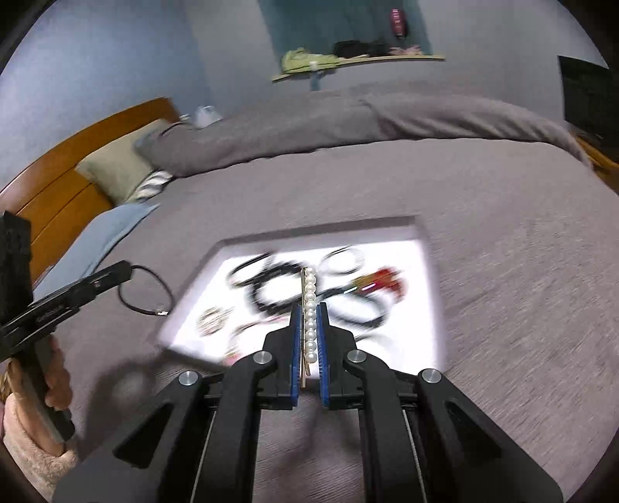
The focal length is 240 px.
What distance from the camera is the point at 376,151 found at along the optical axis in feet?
1.80

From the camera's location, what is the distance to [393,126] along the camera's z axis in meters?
0.57

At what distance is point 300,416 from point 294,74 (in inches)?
93.72

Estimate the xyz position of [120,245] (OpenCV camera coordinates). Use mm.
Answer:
(-591, -28, 590)

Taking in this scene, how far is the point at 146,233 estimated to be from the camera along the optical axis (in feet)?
1.92

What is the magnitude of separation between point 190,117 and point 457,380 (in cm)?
226.7

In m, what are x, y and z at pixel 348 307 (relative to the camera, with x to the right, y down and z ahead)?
(0.041, 0.052, 0.228)

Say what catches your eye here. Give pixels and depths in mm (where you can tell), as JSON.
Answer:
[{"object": "wooden headboard", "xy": [69, 154]}, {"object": "thin black cord bracelet", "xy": [144, 288]}, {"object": "pearl hair clip", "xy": [309, 305], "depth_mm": 124}]

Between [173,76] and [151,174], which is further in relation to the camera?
[173,76]

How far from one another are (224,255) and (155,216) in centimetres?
51.1

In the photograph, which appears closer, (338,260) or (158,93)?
(338,260)

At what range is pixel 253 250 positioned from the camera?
0.35 metres

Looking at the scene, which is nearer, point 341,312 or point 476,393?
point 476,393

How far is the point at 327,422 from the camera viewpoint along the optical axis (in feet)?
0.47

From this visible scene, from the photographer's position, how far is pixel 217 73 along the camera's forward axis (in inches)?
69.18

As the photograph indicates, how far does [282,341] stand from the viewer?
91 mm

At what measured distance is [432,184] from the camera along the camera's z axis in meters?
0.37

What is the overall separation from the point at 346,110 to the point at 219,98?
2.01 metres
